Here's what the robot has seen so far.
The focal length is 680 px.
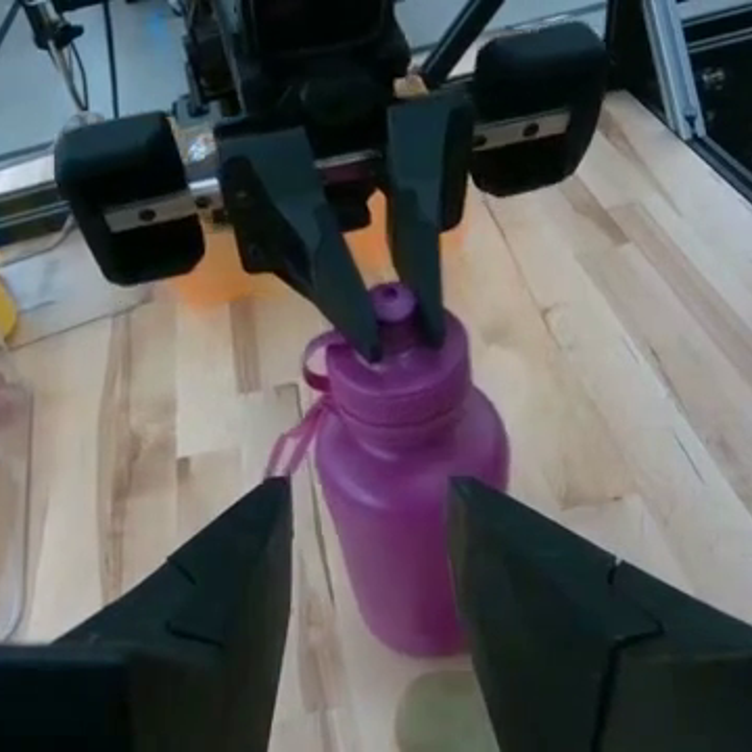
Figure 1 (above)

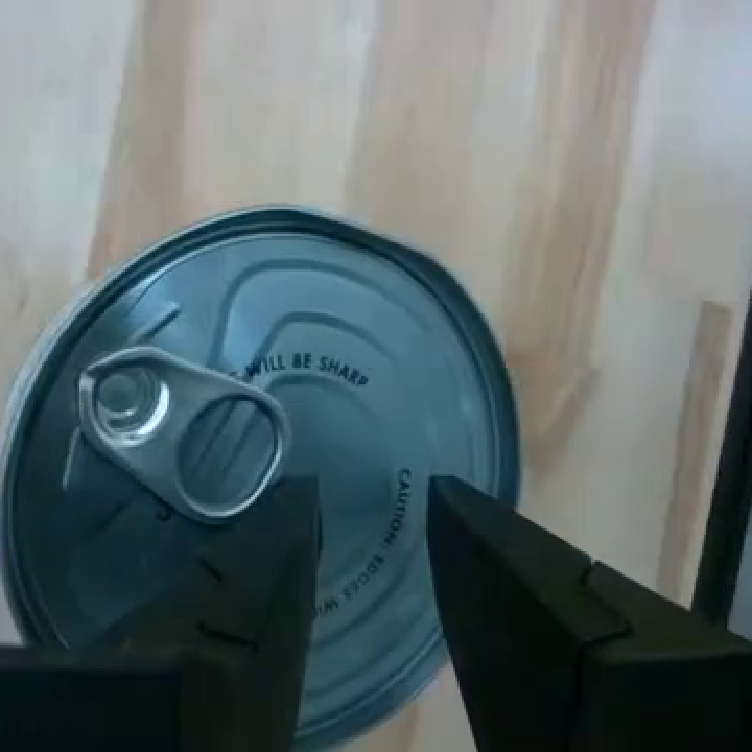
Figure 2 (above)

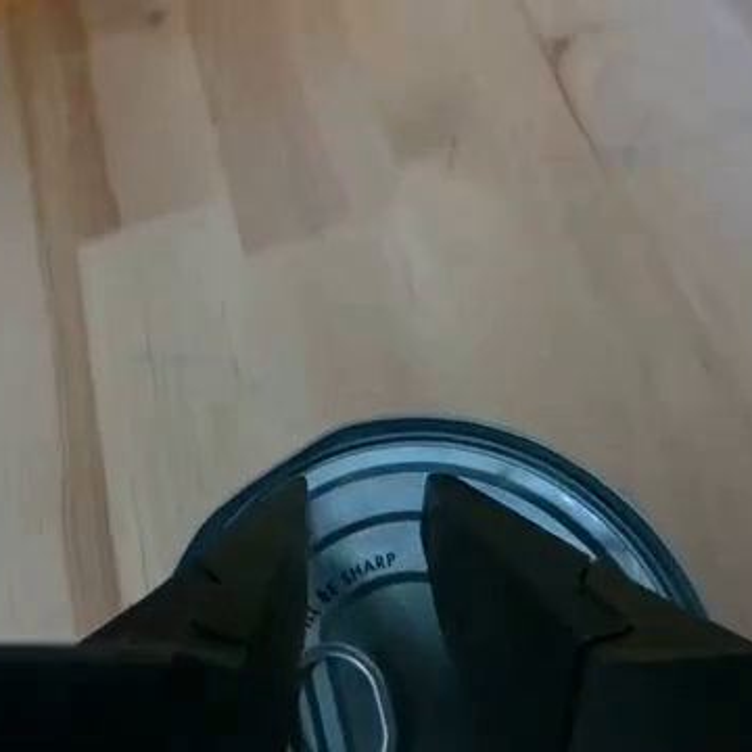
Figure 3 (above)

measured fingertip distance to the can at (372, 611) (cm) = 2.2
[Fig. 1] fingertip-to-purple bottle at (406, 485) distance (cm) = 12.2
